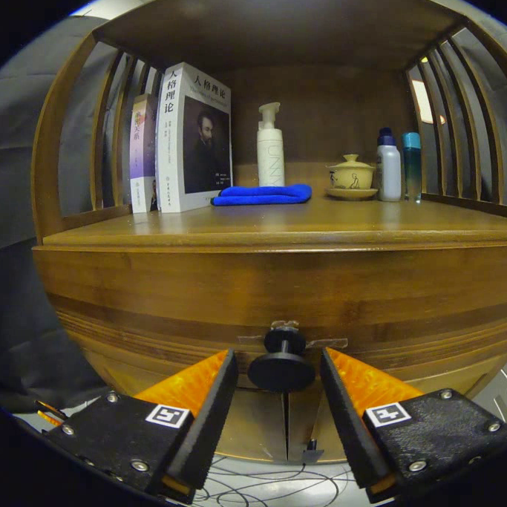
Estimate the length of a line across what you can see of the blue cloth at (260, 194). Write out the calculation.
Actual size ≈ 13.9 cm
Opposite edges: (216, 196), (311, 193)
Size in the image = √((311 − 216)² + (196 − 193)²) = 95 px
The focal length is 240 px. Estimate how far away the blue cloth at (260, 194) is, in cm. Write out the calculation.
Depth = focal length × actual size ÷ size in the image = 240 × 13.9 ÷ 95 = 35.1 cm
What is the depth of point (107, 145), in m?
0.266
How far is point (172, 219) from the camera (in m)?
0.227
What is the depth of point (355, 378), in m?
0.095
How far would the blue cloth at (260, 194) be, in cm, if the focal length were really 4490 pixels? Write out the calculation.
Depth = focal length × actual size ÷ size in the image = 4490 × 13.9 ÷ 95 = 657.0 cm
